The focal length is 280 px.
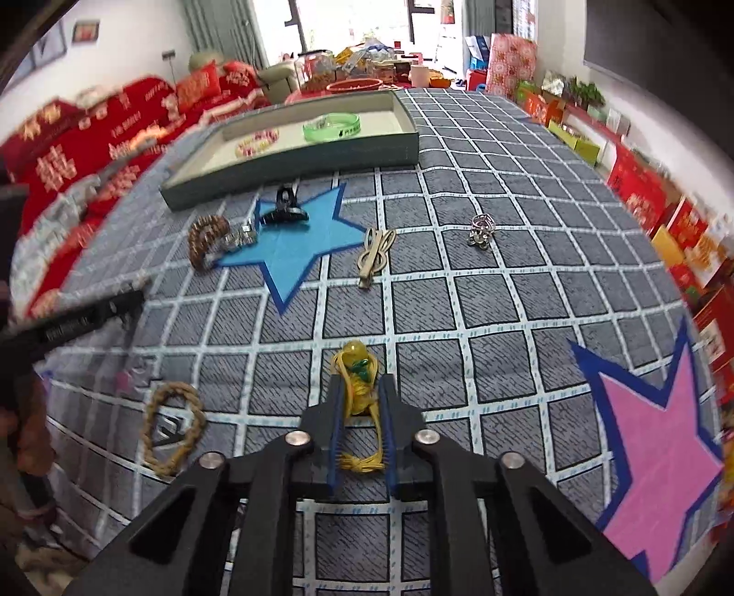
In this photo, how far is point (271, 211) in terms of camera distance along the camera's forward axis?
0.20m

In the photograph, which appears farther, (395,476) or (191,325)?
(191,325)

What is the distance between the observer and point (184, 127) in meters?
1.05

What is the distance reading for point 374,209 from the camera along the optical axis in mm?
211

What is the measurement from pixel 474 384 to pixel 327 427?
8.0 centimetres

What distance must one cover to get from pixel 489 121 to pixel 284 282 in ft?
1.26

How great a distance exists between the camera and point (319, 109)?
0.35 m

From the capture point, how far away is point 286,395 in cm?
13.8

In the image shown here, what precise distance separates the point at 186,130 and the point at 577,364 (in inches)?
66.09

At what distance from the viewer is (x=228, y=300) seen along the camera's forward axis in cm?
17.9

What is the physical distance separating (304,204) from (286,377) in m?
0.15

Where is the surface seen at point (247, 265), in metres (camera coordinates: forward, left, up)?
(0.195, 0.083, 0.035)

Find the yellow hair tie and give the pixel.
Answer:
[356, 390]

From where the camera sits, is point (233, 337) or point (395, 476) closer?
point (395, 476)

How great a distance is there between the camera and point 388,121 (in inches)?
12.65

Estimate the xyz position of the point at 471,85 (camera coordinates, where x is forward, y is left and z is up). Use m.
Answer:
(1.839, -1.047, 2.133)

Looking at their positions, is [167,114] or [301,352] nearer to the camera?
[301,352]

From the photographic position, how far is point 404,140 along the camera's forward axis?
0.22m
